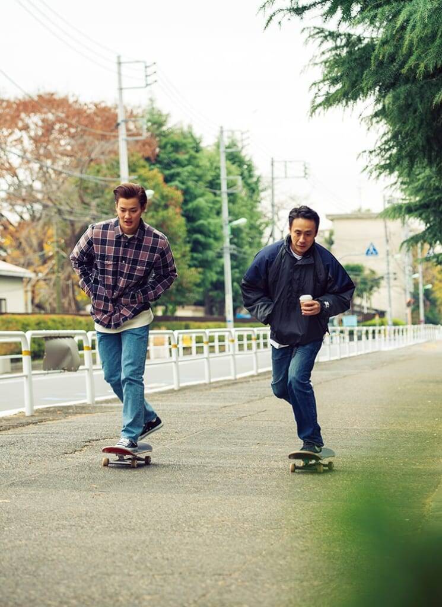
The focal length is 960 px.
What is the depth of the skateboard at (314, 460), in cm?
644.5
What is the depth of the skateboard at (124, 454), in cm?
664.5
